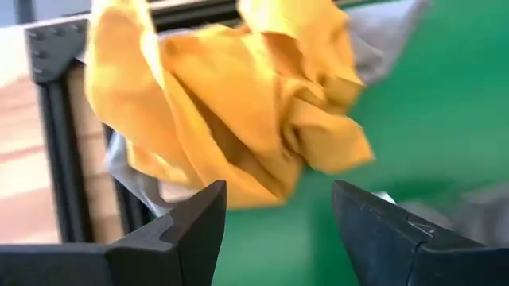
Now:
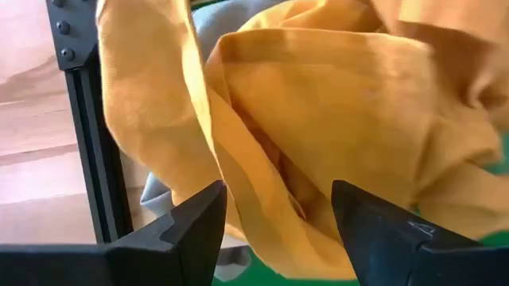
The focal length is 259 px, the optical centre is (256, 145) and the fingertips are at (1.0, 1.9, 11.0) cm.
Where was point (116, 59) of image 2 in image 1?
[100, 54]
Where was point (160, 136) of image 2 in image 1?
[125, 101]
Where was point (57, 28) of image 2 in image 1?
[35, 53]
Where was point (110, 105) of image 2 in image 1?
[94, 83]
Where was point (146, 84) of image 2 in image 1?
[119, 69]
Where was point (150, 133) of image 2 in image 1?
[121, 100]
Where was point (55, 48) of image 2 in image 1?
[31, 67]
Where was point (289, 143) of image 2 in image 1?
[209, 98]
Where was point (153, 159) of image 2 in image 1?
[120, 117]
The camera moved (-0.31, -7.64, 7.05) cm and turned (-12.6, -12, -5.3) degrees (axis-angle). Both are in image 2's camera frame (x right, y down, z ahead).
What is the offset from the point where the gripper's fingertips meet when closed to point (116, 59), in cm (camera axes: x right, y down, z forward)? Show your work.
In image 1: (100, 54)
Lens distortion: small
With the camera's turn undone = (100, 54) rotated by (12.6, 12, 5.3) degrees = (166, -16)
Disparity in y = -16 - 59 = -75 px
Pixels from centre = -16 - 145 = -161 px
Depth = (focal length · move down - pixels from centre · move ahead) / disparity = (259 · (-7.64) - (-161) · 7.05) / (-75) = (-1978.76 - (-1135.05)) / (-75) = -843.71 / (-75) = 11.2 cm
Right of the camera = (x - centre x) · depth / focal length = (116 - 256) · 11.2 / 259 = -6.1 cm
Down from the camera = (y - centre y) · depth / focal length = (59 - 145) · 11.2 / 259 = -3.7 cm
From the fingertips = (right, down, depth) - fingertips = (-6.1, -3.7, 11.2) - (1.0, 1.9, 11.0) = (-7.1, -5.6, 0.2) cm
Between the fingers? no
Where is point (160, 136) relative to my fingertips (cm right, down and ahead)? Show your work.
In image 1: (125, 101)
Lens distortion: small
With the camera's turn undone = (125, 101) rotated by (12.6, 12, 5.3) degrees = (188, 35)
Disparity in y = 35 - 136 = -101 px
Pixels from centre = 35 - 145 = -110 px
Depth = (focal length · move down - pixels from centre · move ahead) / disparity = (259 · (-7.64) - (-110) · 7.05) / (-101) = (-1978.76 - (-775.5)) / (-101) = -1203.26 / (-101) = 11.9 cm
Right of the camera = (x - centre x) · depth / focal length = (160 - 256) · 11.9 / 259 = -4.4 cm
Down from the camera = (y - centre y) · depth / focal length = (136 - 145) · 11.9 / 259 = -0.4 cm
From the fingertips = (right, down, depth) - fingertips = (-4.4, -0.4, 11.9) - (1.0, 1.9, 11.0) = (-5.4, -2.3, 0.9) cm
Between the fingers? no
